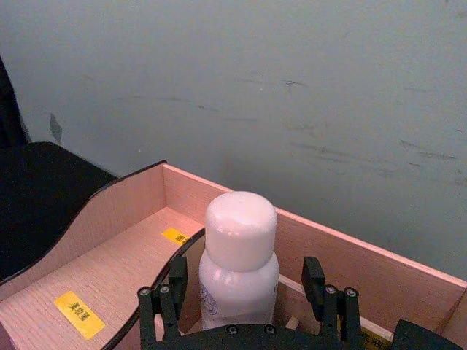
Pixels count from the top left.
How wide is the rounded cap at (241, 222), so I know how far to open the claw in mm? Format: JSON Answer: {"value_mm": 33}
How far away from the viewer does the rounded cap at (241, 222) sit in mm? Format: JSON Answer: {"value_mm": 130}
